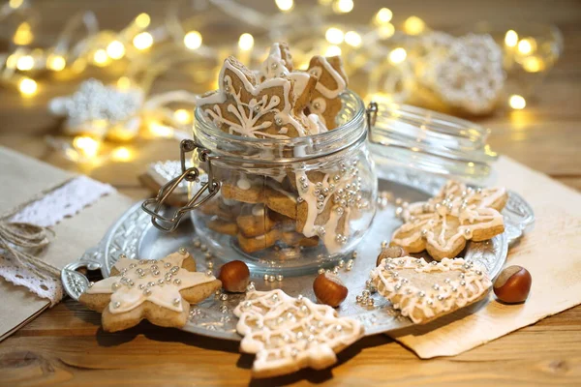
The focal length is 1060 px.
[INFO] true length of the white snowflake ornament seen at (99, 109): 2.6 inches
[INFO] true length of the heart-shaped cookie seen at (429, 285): 2.3 inches
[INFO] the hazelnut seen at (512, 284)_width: 0.7 inches
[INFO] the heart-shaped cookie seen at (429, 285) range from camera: 20.9 inches
